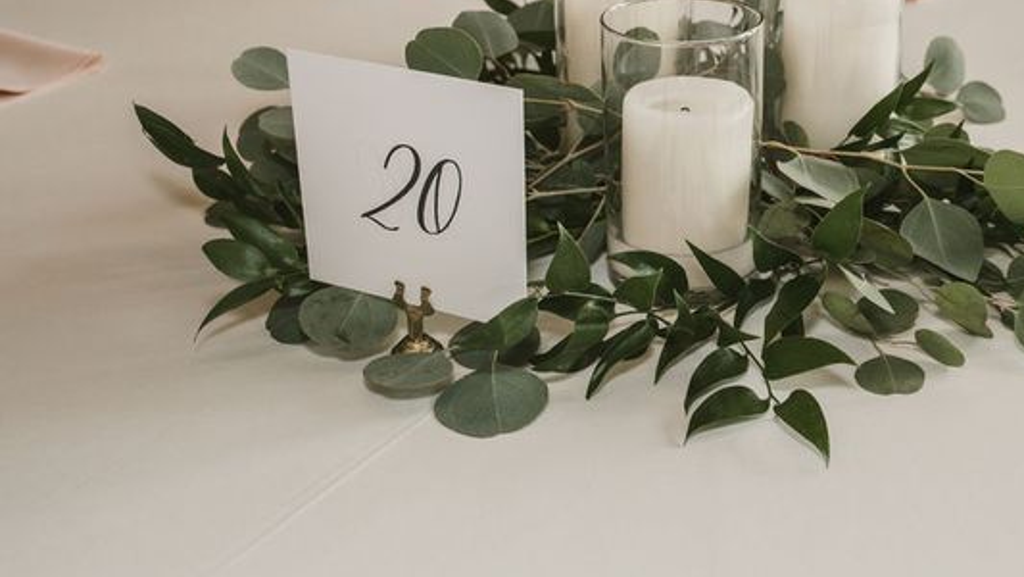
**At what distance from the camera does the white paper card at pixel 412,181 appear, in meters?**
Measured from the camera, the white paper card at pixel 412,181 is 1.22 meters away.

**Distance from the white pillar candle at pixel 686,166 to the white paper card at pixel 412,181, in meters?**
Measured point to point, the white paper card at pixel 412,181 and the white pillar candle at pixel 686,166 are 0.15 meters apart.

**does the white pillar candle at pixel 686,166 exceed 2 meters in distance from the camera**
No.

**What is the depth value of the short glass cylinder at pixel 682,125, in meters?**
From the lens, the short glass cylinder at pixel 682,125 is about 1.23 meters away.

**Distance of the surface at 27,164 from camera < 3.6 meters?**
Yes.

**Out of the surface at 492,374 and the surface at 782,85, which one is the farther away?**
As for the surface at 492,374 and the surface at 782,85, the farther away is the surface at 782,85.

